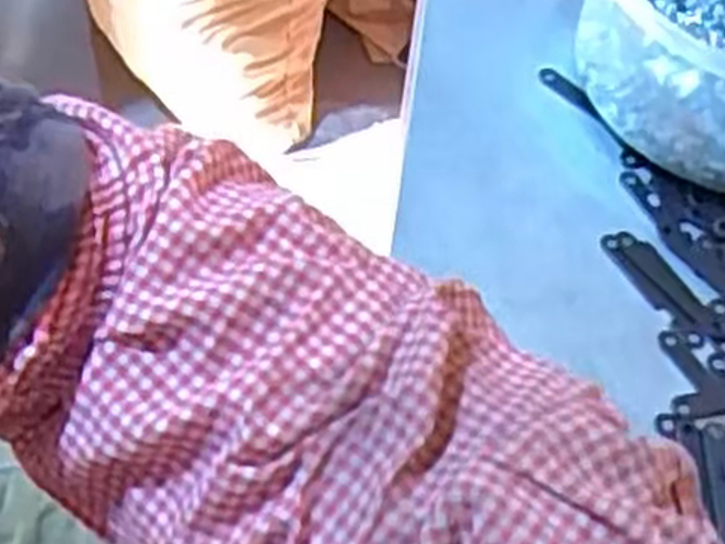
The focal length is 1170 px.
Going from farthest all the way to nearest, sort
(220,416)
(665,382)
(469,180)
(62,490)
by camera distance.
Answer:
(469,180)
(665,382)
(62,490)
(220,416)

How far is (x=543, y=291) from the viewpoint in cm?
43.4

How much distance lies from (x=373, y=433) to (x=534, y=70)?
23.1 cm

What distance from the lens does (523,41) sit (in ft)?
1.650

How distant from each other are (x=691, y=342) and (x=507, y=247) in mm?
73

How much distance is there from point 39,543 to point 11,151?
0.896 feet

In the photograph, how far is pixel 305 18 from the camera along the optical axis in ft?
4.578

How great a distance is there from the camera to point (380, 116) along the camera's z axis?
1.554 m

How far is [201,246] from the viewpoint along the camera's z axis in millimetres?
327

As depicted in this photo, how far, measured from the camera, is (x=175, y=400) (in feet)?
1.062

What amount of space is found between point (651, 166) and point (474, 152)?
69mm

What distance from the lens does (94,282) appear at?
32.9cm

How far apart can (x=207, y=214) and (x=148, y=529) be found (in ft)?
0.298

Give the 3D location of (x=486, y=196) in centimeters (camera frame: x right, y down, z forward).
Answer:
(4.8, -3.0, 45.9)

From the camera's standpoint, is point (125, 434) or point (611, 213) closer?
point (125, 434)

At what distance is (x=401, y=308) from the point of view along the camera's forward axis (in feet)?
1.092

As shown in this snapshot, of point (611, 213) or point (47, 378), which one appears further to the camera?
point (611, 213)

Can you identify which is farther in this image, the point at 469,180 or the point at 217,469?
the point at 469,180

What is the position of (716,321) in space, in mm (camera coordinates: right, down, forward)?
(127, 17, 433)

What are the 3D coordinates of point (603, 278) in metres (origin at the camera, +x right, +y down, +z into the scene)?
(0.089, 0.001, 0.440)

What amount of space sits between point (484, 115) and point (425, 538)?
236 millimetres

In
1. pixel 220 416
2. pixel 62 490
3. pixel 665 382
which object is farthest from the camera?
pixel 665 382

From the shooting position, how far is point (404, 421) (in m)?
0.310
